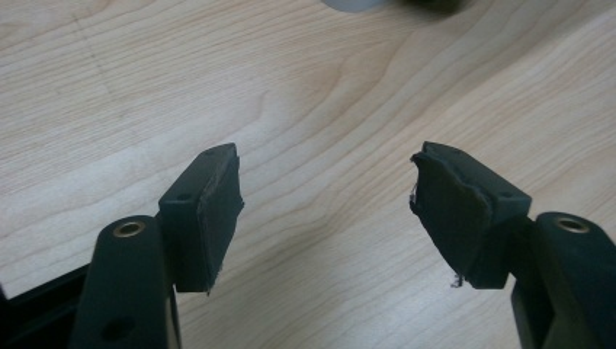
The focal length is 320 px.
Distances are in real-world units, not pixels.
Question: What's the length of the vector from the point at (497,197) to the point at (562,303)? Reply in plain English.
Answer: Going straight from the point at (497,197) to the point at (562,303) covers 25 millimetres.

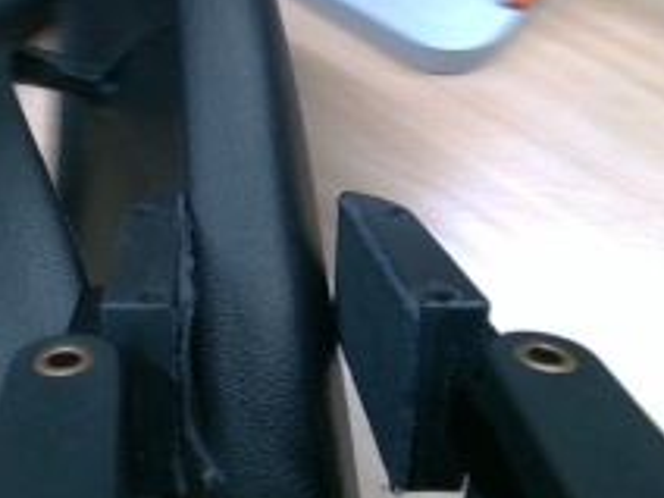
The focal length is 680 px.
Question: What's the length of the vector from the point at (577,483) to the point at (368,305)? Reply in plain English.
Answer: Going straight from the point at (577,483) to the point at (368,305) covers 36 millimetres.

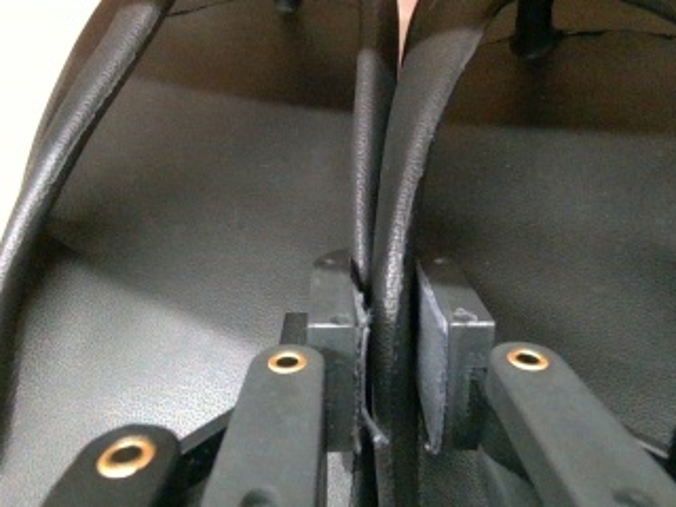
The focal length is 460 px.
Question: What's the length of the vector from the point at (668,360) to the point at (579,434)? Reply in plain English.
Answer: Going straight from the point at (668,360) to the point at (579,434) covers 74 millimetres.

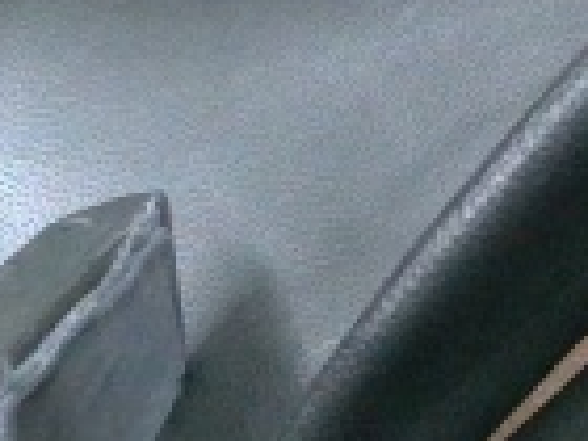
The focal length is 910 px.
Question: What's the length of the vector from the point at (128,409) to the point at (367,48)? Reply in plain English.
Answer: Going straight from the point at (128,409) to the point at (367,48) covers 73 millimetres.

